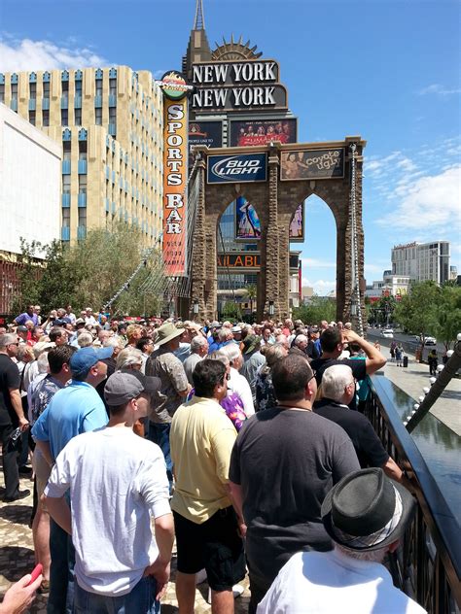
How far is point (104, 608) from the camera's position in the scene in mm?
2439

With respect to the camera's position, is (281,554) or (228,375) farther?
(228,375)

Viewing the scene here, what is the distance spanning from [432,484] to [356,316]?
26.9 meters

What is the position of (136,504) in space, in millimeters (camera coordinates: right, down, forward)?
(-441, 931, 2410)

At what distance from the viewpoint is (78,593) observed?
2508 mm

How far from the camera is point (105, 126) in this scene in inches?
2147

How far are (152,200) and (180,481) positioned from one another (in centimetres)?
6240

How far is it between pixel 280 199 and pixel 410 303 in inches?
1435

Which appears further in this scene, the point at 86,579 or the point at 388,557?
the point at 388,557

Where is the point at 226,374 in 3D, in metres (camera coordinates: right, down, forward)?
(-0.03, 0.50, 3.80)

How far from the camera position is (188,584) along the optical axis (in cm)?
331

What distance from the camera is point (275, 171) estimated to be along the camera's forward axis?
32.1m

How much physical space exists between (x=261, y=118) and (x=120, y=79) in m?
26.5

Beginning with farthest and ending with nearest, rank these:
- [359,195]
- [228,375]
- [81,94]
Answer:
[81,94] > [359,195] > [228,375]

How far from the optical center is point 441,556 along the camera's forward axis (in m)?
2.04

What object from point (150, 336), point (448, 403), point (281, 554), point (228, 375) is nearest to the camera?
point (281, 554)

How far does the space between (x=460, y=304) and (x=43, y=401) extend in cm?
4248

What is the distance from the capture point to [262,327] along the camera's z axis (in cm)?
1295

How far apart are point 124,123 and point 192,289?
95.3 ft

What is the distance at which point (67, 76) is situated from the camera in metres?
55.9

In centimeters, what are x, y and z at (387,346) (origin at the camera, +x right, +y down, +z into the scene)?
(2068, 519, 6750)

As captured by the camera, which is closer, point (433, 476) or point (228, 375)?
point (433, 476)

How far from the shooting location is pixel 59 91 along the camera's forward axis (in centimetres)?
5600
